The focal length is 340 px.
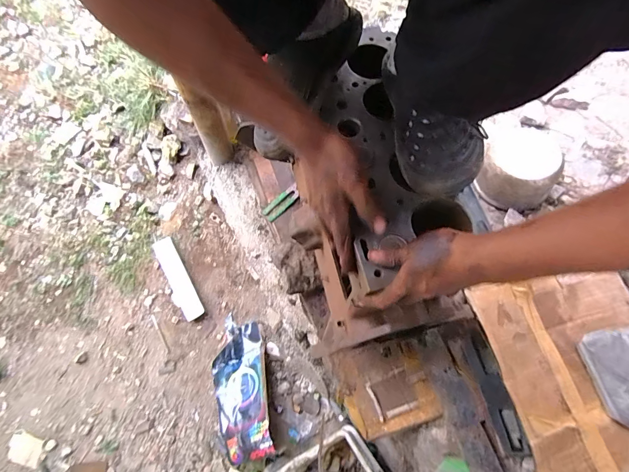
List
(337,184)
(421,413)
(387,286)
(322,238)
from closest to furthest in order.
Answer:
(337,184) < (387,286) < (322,238) < (421,413)

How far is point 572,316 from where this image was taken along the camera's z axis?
0.839 metres

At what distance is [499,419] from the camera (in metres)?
0.743

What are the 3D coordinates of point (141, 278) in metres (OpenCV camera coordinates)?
(-0.723, 0.179, 1.413)

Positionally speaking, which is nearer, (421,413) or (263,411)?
(421,413)

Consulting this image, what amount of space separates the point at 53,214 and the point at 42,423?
85.5 centimetres

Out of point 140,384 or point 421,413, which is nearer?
point 421,413

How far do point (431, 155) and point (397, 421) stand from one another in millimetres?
675

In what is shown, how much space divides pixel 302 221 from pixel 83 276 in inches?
47.69

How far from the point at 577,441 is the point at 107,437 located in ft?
4.643

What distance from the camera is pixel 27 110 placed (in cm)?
173.9

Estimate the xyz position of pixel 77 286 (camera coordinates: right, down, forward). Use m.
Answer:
(-0.991, 0.211, 1.413)

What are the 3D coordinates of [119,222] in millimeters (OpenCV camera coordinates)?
(-862, -61, 1493)

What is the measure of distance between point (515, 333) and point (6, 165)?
2.236 meters

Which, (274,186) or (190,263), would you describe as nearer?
(274,186)

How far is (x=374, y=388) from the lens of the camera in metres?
0.847

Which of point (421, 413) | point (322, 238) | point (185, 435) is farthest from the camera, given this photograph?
point (185, 435)

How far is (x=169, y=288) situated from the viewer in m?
1.389

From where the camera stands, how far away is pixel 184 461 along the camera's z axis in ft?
3.887

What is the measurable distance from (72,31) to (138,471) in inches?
83.24

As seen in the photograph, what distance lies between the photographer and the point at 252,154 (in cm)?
109.8

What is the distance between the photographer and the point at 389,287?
1.313 ft

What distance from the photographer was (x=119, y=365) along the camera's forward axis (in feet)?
4.296
